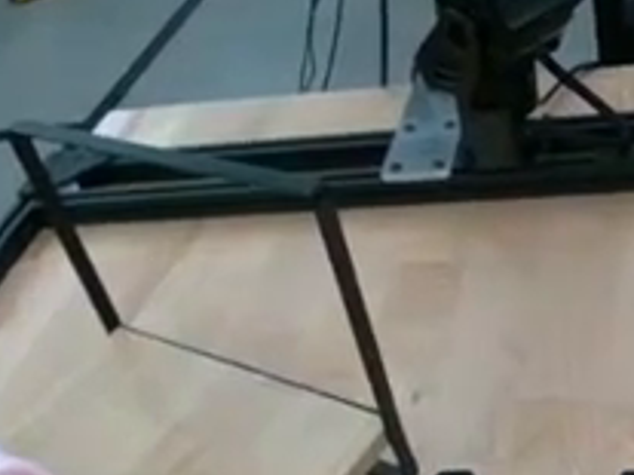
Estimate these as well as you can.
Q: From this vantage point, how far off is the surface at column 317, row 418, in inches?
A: 19.2 in from the camera.
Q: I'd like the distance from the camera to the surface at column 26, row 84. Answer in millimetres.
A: 3418 mm from the camera.
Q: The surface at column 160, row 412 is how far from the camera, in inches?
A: 20.7 in from the camera.
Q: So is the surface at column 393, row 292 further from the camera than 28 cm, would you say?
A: Yes
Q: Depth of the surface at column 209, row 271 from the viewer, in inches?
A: About 27.9 in.
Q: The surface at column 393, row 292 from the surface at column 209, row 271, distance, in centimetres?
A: I get 14.3 cm.
